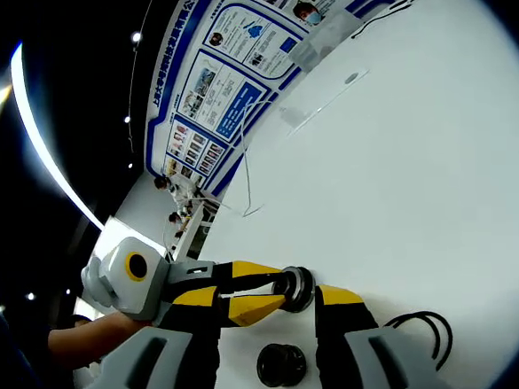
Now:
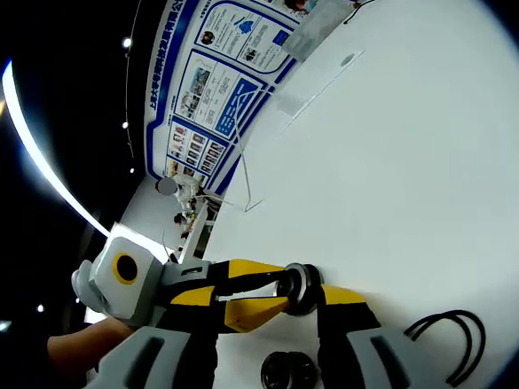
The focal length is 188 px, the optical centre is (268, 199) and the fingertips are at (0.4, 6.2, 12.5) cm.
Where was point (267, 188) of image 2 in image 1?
[266, 193]
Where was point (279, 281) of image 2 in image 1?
[276, 281]
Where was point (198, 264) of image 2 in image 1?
[202, 264]
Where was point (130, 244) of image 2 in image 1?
[141, 243]
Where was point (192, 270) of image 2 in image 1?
[197, 270]
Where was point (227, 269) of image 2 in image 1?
[231, 270]
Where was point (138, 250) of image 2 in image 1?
[148, 249]
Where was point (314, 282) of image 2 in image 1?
[307, 283]
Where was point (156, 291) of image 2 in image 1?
[163, 288]
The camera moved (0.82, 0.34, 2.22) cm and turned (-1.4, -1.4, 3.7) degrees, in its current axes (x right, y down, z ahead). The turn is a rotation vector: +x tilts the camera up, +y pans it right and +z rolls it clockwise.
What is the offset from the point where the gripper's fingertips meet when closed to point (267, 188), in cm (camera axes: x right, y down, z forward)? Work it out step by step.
Match in image 1: (266, 193)
Lens distortion: small
Corrected for the turn = (266, 193) rotated by (1.4, 1.4, -3.7) degrees = (270, 188)
Parallax in x = 270 - 267 = 3 px, too small to triangulate
Depth ~ 35.1 cm
Right of the camera ~ -0.1 cm
Down from the camera ~ -2.2 cm
Offset = (right, down, depth) - fingertips = (-0.1, -2.2, 35.1) - (0.4, 6.2, 12.5) = (-0.5, -8.4, 22.6) cm
Would closing now pinch that exact spot? no
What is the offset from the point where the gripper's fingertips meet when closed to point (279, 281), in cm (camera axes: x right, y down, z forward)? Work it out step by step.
Match in image 1: (276, 281)
Lens distortion: small
Corrected for the turn = (276, 281) rotated by (1.4, 1.4, -3.7) degrees = (286, 275)
Parallax in x = 286 - 279 = 7 px, too small to triangulate
Depth ~ 14.5 cm
Right of the camera ~ 0.9 cm
Down from the camera ~ 6.8 cm
Offset = (right, down, depth) - fingertips = (0.9, 6.8, 14.5) - (0.4, 6.2, 12.5) = (0.5, 0.6, 2.0) cm
Would closing now pinch that exact spot? no
